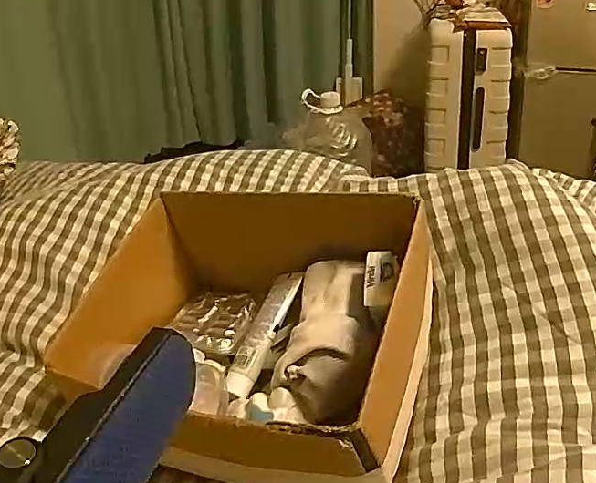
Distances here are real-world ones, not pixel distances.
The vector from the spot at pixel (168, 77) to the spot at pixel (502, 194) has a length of 6.6 ft.
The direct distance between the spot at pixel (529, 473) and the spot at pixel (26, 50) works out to 5.1 ft.
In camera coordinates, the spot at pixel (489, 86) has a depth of 5.3 ft.
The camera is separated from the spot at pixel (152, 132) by 7.3 ft.
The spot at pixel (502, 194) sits 1.4 ft from the camera.
